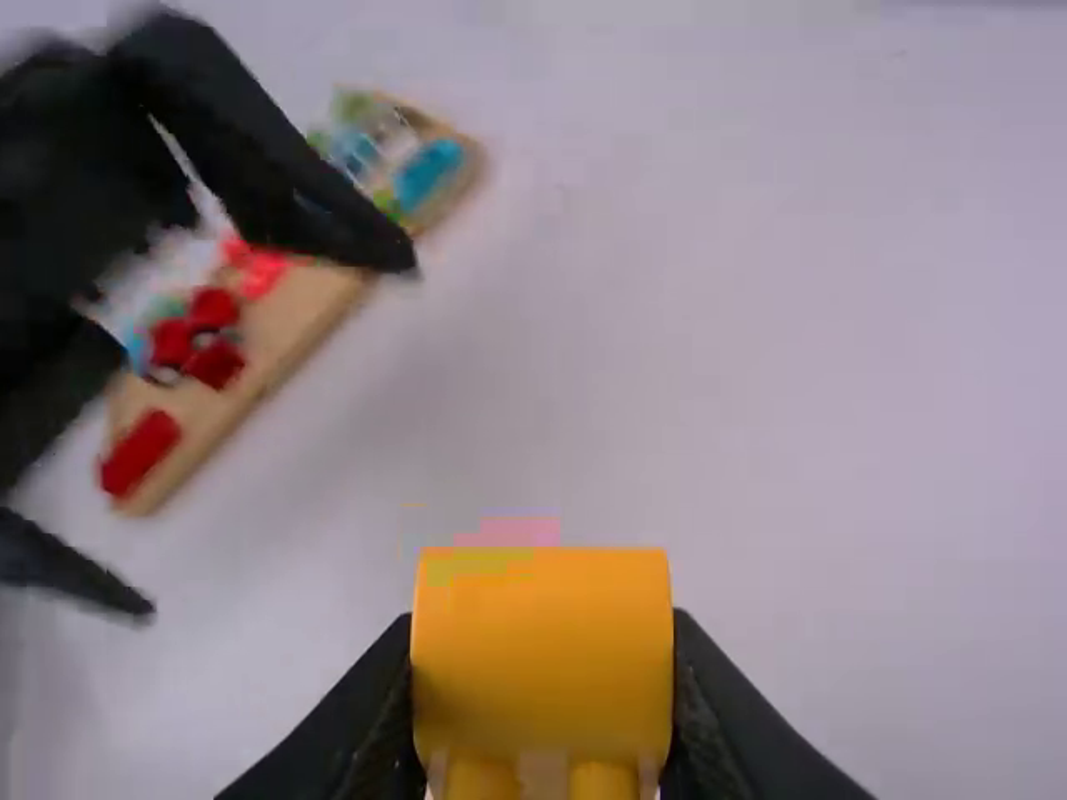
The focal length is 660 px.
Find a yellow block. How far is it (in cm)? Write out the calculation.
Position in the image: (542, 645)
Endpoints: (542, 549), (542, 752)
Size in pixels = 752 - 549 = 203 px
Physical size ~ 2.4 cm
Depth = focal length * physical size / size in pixels = 660 * 2.4 / 203 = 7.8 cm
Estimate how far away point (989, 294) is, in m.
0.23
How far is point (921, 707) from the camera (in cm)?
18.2
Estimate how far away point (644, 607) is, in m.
0.08
